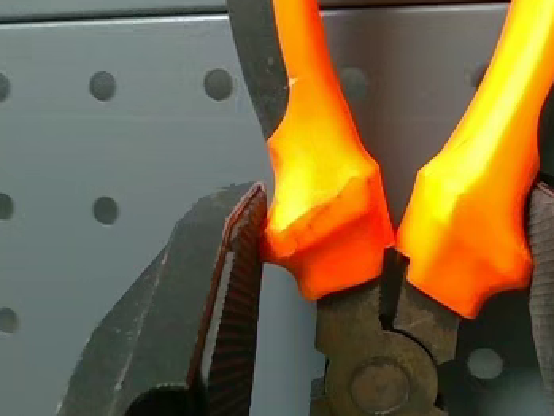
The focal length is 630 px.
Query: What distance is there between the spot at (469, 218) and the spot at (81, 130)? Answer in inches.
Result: I get 4 inches.
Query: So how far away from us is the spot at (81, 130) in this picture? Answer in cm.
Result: Roughly 15 centimetres from the viewpoint.
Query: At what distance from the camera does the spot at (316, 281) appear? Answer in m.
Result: It's roughly 0.09 metres from the lens.
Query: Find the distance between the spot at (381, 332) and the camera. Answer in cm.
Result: The depth is 9 centimetres.
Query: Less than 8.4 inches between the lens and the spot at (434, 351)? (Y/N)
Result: Y
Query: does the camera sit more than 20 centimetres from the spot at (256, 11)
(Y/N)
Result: N
